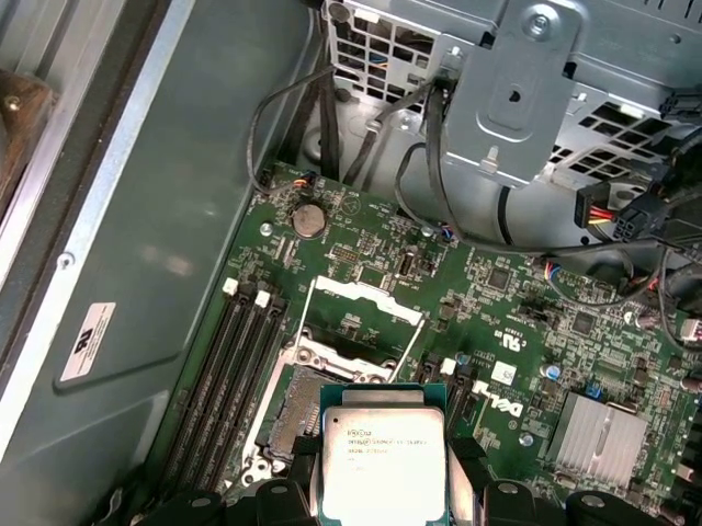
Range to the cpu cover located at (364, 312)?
26.9 cm.
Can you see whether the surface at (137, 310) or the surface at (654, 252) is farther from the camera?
The surface at (654, 252).
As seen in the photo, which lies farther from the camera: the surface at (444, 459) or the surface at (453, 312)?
The surface at (453, 312).
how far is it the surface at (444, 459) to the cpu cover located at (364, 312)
13.4 cm.
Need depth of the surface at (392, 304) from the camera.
26.9 cm.
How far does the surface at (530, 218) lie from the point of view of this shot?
28.3 cm.
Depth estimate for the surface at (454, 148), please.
19.1 cm.
